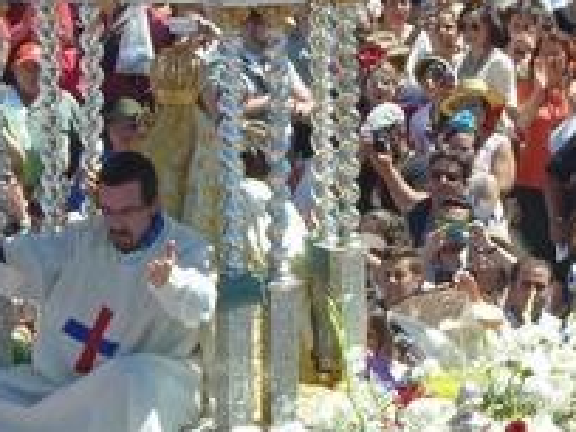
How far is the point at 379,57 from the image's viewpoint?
30.9 meters

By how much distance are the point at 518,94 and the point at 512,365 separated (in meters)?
8.81

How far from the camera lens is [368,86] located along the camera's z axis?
99.5 feet

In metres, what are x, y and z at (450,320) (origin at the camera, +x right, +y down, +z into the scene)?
(0.68, 0.44, 22.18)

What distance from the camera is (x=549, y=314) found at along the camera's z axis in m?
24.2

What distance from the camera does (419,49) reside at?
31174 millimetres

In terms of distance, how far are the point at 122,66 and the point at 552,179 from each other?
8.64ft

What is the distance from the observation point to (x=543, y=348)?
2178cm

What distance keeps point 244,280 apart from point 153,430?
844 millimetres

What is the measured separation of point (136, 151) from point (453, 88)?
8.41 meters

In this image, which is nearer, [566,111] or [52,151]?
[52,151]

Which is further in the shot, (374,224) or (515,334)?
(374,224)

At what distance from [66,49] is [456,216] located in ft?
11.2

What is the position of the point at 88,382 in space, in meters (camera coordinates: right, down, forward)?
(-0.78, 0.65, 20.88)

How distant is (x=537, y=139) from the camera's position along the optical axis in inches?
1168

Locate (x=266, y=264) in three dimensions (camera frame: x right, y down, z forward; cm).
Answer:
(-9, 20, 2179)

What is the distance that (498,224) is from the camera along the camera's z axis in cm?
2850

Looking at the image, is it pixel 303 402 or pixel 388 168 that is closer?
pixel 303 402

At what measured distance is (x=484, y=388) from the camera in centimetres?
2147

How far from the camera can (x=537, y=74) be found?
30187mm

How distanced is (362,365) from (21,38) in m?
8.54
